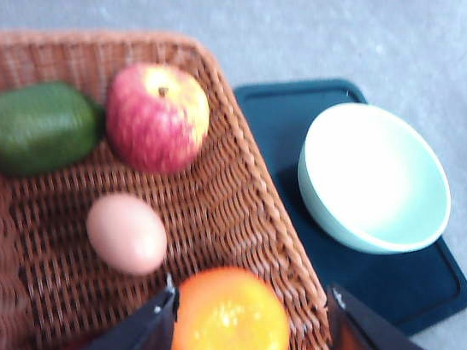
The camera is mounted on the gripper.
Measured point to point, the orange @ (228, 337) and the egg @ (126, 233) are 9 centimetres apart.
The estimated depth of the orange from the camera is 21 centimetres.
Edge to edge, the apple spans 7 centimetres.
